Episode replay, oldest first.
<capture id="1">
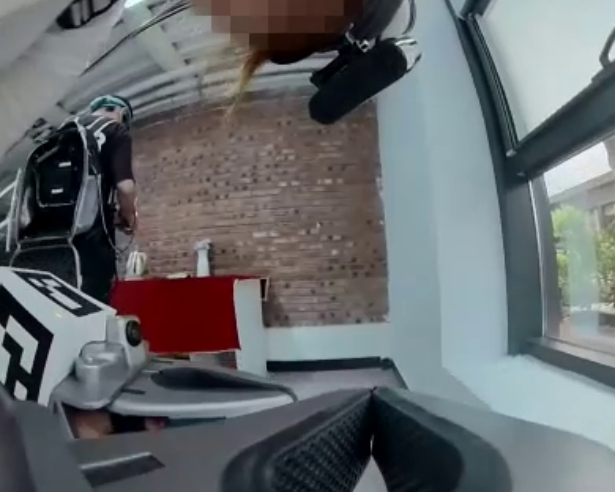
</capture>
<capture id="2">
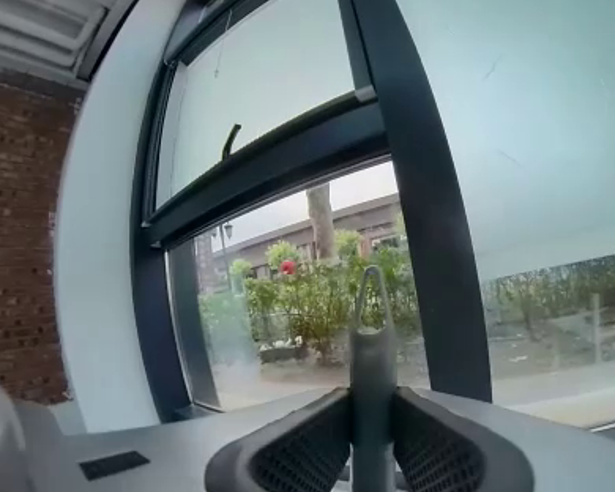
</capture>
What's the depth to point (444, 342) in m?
0.24
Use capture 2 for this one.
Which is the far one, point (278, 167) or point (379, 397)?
point (278, 167)
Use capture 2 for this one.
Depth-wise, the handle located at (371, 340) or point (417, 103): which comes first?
handle located at (371, 340)
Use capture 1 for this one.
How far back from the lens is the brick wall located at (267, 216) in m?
1.96
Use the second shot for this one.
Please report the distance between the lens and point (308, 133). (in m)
0.44
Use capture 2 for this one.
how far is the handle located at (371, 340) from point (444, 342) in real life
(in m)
0.21
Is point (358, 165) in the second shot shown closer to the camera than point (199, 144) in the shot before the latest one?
Yes
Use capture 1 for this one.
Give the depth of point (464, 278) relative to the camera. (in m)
0.62
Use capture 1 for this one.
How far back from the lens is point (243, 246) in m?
1.95
